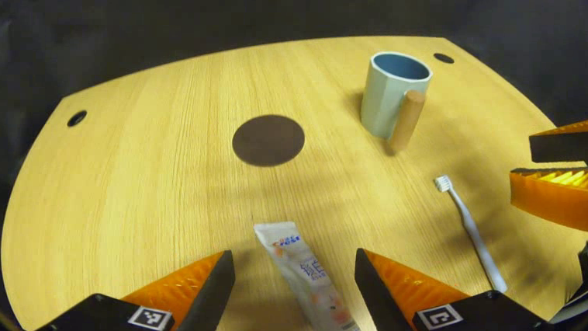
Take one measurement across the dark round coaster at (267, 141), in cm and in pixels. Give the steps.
Physical span ≈ 8.6 cm
Edge pixels: (233, 140), (304, 140)
Span in pixels = 304 − 233 = 71 px
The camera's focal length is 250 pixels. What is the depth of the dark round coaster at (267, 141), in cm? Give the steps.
Distance from the camera = focal length × physical span ÷ span in pixels = 250 × 8.6 ÷ 71 = 30.3 cm
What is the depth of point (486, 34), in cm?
40.8
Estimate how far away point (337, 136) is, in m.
0.296
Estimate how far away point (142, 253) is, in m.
0.194
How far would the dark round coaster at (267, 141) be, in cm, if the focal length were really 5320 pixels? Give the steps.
Distance from the camera = focal length × physical span ÷ span in pixels = 5320 × 8.6 ÷ 71 = 644.4 cm
